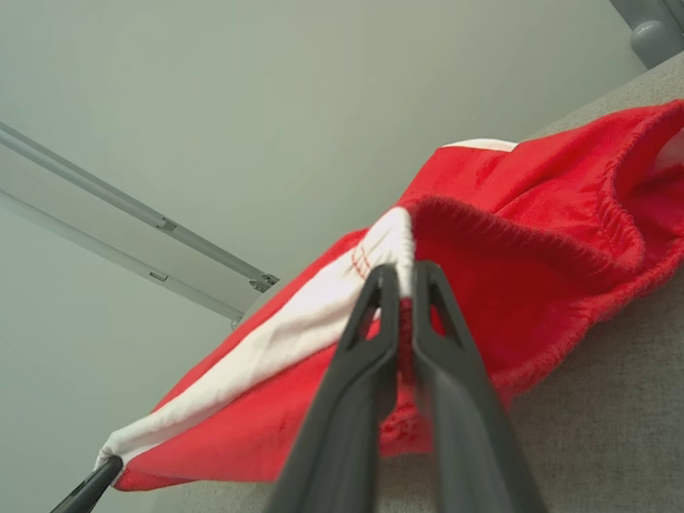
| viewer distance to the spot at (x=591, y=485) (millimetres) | 165 |
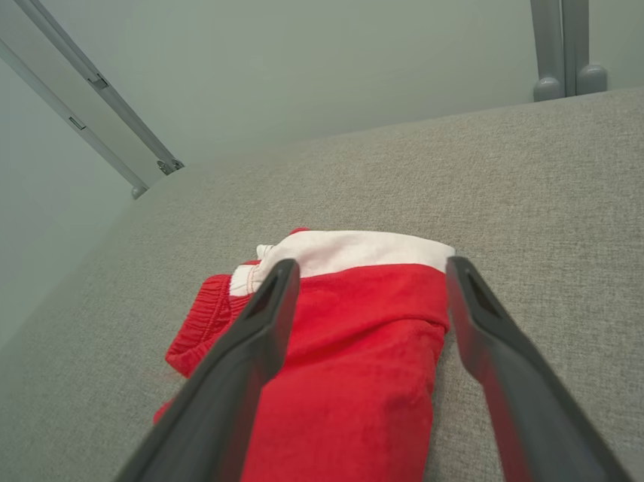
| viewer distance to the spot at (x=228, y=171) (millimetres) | 472 |
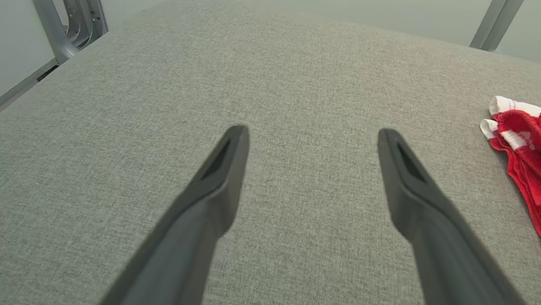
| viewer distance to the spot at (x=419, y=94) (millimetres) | 299 |
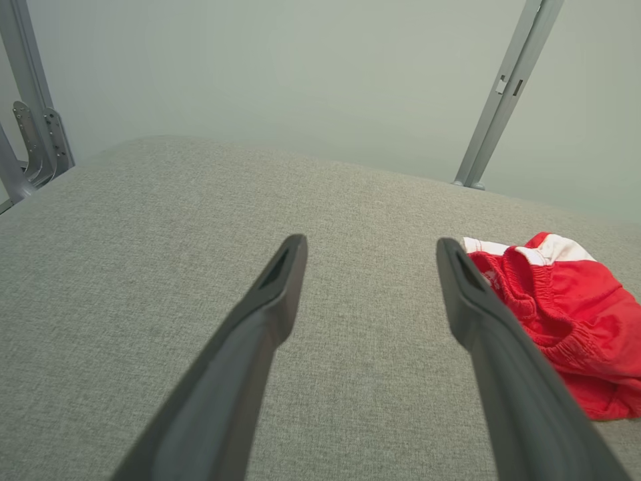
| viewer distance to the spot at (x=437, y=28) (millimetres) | 555 |
